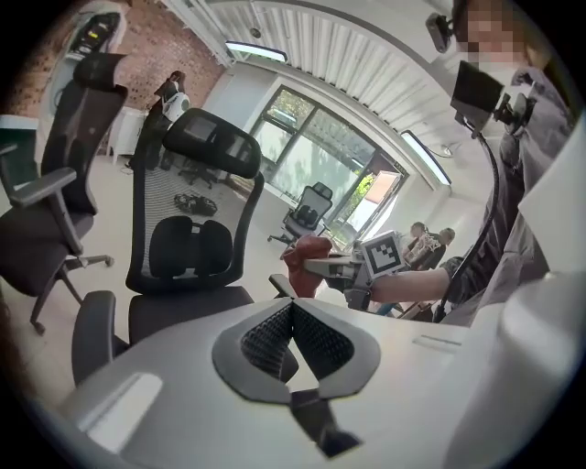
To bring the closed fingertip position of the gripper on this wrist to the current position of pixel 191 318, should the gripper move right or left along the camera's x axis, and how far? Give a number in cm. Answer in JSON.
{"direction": "left", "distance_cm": 35.5}

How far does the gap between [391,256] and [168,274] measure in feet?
2.153

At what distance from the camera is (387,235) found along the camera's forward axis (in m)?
0.207

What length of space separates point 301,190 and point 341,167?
3.260ft

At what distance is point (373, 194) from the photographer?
3.066m

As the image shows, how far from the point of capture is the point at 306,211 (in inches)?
83.14

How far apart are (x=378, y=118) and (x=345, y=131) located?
2.395 feet

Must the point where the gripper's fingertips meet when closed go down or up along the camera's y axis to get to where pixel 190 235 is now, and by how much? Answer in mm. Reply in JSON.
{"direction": "up", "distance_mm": 40}

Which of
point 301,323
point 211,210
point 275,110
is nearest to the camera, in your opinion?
point 301,323

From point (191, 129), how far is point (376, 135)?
302.7cm

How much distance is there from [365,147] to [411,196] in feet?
4.672

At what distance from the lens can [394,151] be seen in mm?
2137

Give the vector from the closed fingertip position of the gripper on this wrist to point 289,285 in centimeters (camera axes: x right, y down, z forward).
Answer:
(-1.7, 15.6, 41.0)

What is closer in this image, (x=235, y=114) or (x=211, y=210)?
(x=211, y=210)

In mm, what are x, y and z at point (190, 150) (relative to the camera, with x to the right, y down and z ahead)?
(-333, -269, 355)

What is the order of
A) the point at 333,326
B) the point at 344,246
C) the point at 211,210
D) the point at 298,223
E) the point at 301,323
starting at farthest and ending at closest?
the point at 344,246, the point at 298,223, the point at 211,210, the point at 301,323, the point at 333,326

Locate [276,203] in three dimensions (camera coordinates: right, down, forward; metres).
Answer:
(-0.266, -0.470, 2.246)

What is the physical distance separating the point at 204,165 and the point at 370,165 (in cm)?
321.0

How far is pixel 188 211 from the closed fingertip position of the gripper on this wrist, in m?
0.496

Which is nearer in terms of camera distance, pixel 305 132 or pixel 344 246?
pixel 305 132

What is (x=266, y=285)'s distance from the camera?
4.390 ft

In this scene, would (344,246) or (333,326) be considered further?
(344,246)

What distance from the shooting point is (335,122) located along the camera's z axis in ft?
7.735

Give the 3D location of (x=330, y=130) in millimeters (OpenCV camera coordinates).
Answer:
(790, -2120, 2439)

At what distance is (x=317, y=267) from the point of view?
0.266m

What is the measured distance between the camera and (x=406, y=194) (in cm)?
236.2

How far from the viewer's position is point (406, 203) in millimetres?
2403
